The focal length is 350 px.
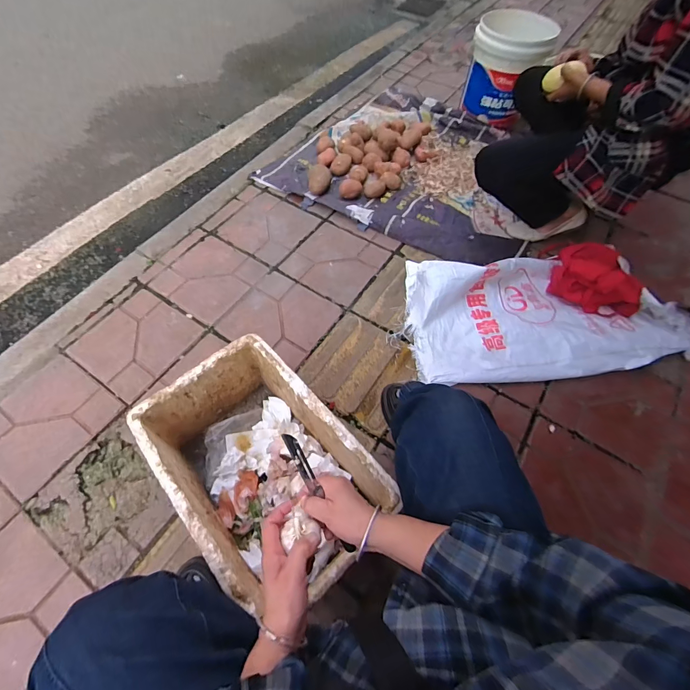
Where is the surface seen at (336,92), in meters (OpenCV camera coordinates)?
(-0.052, -1.371, 1.898)

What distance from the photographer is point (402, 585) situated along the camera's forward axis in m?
0.42

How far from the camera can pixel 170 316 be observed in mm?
1086

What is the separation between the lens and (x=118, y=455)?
2.885 ft

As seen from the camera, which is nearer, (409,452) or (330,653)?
(330,653)

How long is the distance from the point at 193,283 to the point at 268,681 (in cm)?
106.4

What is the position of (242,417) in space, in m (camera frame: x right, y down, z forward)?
(-0.257, 0.181, 0.873)

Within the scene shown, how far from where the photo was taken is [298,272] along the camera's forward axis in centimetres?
118.9

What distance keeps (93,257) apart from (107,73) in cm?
138.9

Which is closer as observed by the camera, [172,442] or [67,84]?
[172,442]

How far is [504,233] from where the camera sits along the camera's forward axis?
131.9cm

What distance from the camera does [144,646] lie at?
0.35m

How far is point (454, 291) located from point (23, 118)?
7.278 feet

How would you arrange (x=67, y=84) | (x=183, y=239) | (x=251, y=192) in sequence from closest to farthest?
(x=183, y=239)
(x=251, y=192)
(x=67, y=84)

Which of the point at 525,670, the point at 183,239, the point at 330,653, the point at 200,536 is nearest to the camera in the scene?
the point at 525,670

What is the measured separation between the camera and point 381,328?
110.0cm

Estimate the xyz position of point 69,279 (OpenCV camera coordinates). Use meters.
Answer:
(-0.977, -0.234, 1.208)

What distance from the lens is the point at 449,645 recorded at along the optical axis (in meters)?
0.33

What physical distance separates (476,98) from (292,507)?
1.78 meters

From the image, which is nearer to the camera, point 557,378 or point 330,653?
point 330,653

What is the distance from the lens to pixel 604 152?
1.00m

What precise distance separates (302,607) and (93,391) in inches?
34.76

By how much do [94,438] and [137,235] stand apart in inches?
31.64
